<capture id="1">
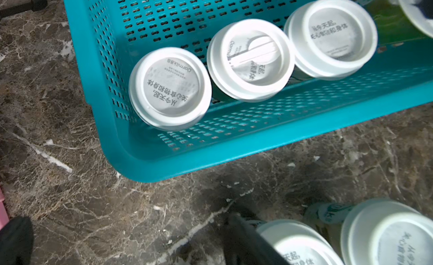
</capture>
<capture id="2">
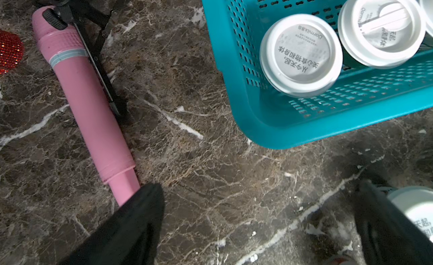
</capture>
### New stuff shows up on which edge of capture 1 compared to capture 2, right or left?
right

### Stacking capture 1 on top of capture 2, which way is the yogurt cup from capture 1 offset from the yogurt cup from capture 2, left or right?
left

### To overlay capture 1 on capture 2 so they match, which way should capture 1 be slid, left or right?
right

